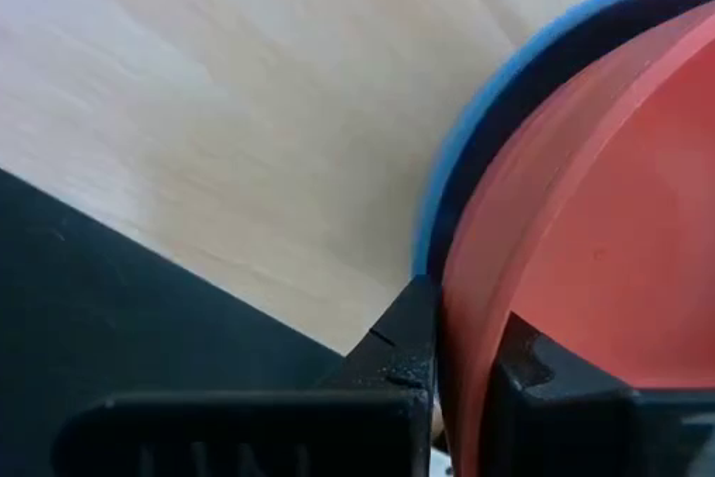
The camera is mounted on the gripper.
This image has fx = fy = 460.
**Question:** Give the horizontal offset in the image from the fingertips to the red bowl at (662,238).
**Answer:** Just about 63 millimeters right.

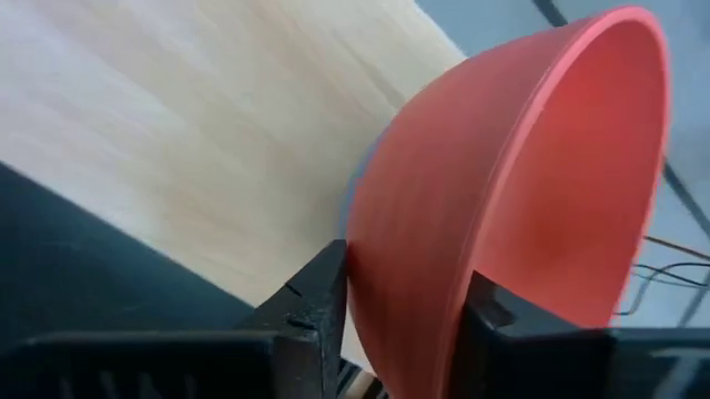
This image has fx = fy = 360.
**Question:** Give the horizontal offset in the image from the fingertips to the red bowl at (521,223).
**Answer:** Just about 71 millimeters right.

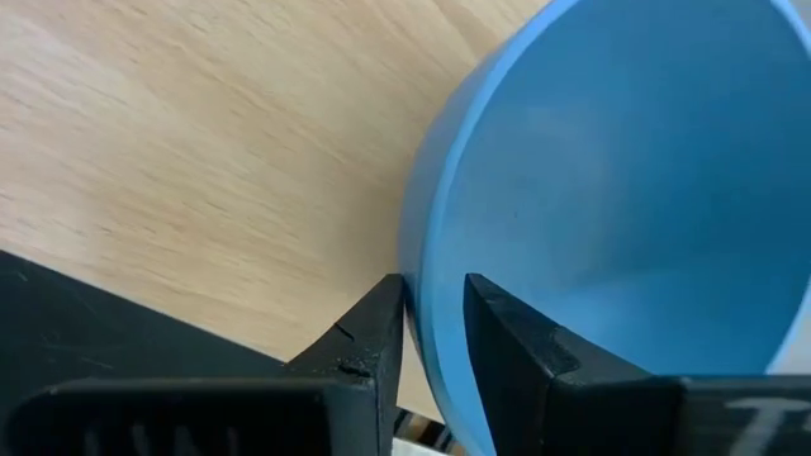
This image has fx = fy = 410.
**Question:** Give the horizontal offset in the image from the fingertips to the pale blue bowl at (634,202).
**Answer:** Just about 84 millimeters right.

